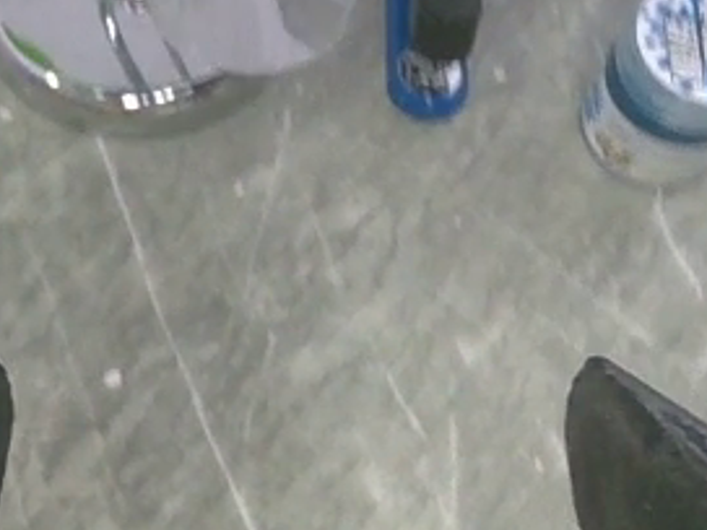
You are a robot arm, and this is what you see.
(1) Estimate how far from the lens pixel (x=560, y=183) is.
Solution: 19.8 in
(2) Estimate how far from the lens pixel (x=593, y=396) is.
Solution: 5.4 in
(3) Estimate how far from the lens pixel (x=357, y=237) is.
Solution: 19.0 in
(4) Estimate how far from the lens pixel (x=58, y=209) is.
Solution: 18.6 in
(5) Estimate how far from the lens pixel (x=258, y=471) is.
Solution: 17.3 in
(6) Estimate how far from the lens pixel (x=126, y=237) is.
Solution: 18.6 in
